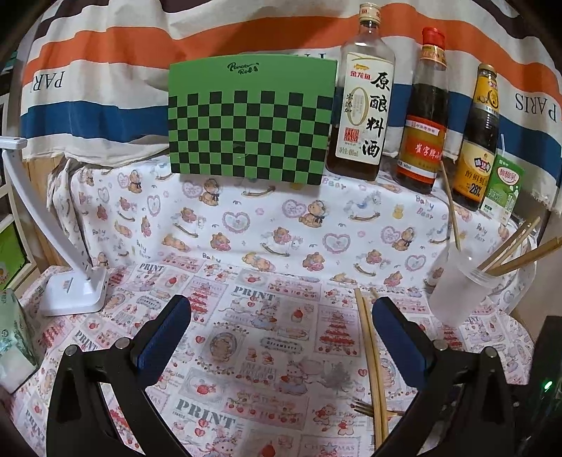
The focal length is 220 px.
From the camera, how far is the point at (405,290)? Use cm. Number only.

29.1

From the camera, how far is the point at (370,94)? Use cm. Number only.

19.5

From the camera, how far is the point at (172,192)? Use cm. Number only.

25.5

